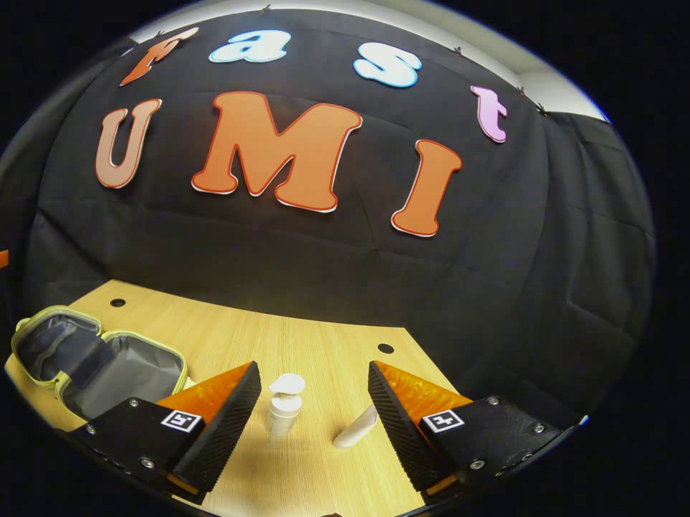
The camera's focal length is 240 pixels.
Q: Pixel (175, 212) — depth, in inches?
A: 17.7 in from the camera.
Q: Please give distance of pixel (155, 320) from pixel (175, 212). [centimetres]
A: Straight line: 32.8 cm.
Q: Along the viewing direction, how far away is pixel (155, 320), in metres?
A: The depth is 0.429 m.
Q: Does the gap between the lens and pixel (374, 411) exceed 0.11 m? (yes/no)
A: Yes
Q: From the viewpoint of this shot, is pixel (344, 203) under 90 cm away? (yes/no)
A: Yes
